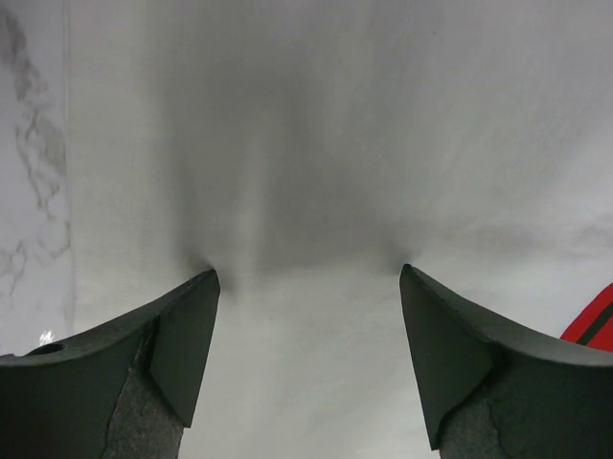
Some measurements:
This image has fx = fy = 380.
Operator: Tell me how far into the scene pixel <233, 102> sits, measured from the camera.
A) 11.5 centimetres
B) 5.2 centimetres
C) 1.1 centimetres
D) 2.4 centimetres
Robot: A) 11.5 centimetres
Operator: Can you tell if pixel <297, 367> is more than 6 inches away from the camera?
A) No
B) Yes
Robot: B) Yes
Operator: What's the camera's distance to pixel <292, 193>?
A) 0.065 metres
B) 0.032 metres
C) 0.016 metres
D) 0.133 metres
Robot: D) 0.133 metres
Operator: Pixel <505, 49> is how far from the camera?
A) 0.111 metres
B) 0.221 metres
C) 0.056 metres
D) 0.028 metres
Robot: A) 0.111 metres
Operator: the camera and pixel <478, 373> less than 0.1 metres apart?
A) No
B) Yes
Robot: B) Yes
